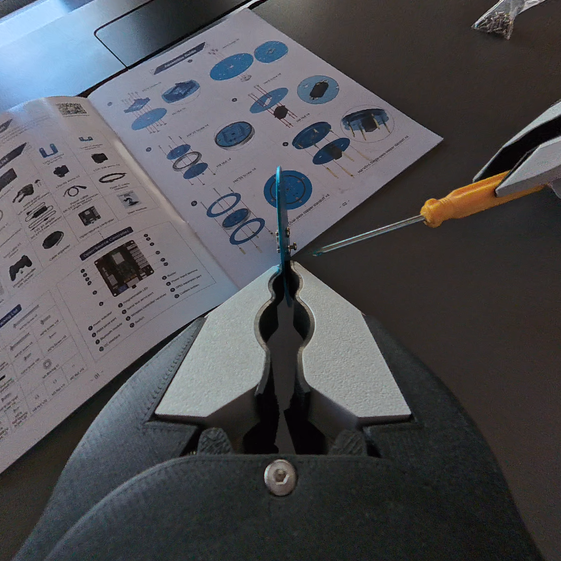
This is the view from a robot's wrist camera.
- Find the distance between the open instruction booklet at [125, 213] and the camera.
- Roughly 214 millimetres.
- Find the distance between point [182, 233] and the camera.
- Roughly 212 millimetres.
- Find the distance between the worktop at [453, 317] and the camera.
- Roughly 170 millimetres.
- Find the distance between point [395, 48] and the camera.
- Roughly 277 millimetres.
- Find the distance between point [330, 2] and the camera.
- Roughly 317 millimetres.
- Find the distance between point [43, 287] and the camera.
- Roughly 196 millimetres.
